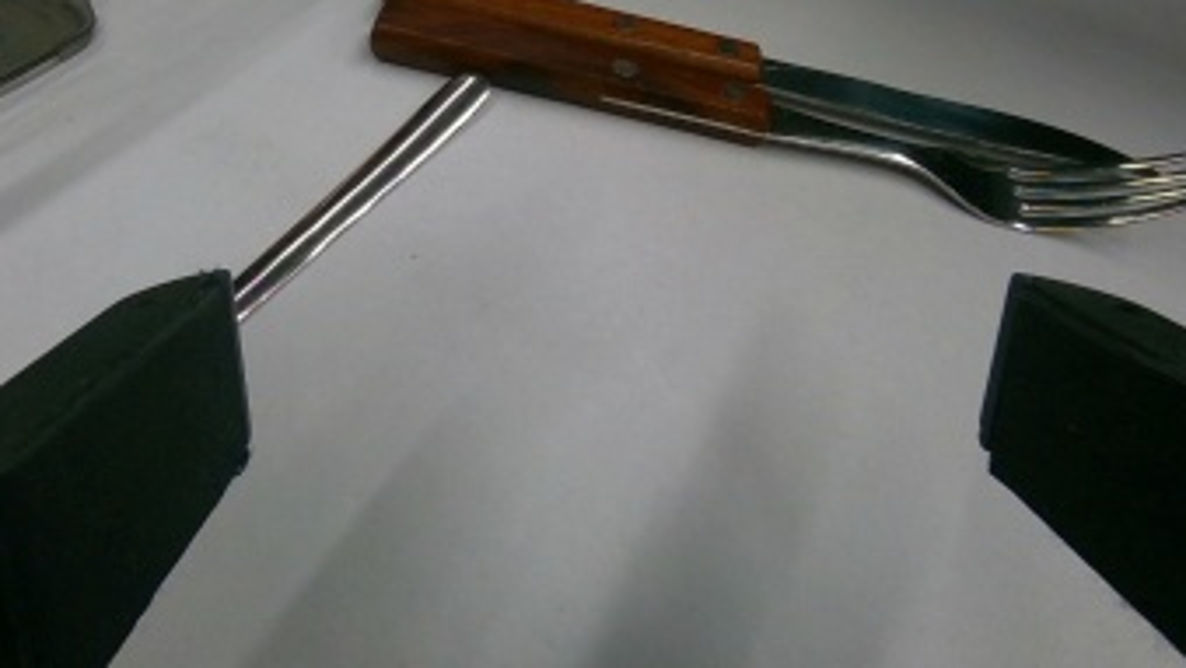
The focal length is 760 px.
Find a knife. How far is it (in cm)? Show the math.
Pixel: (610, 61)
Opposite edges: (382, 6), (1060, 164)
Span in pixels = sqrt((1060 - 382)^2 + (164 - 6)^2) = 696 px
True span: about 17.2 cm
Depth = focal length * true span / span in pixels = 760 * 17.2 / 696 = 18.8 cm
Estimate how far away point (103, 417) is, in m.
0.06
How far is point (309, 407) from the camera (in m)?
0.13
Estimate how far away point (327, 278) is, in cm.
14.3
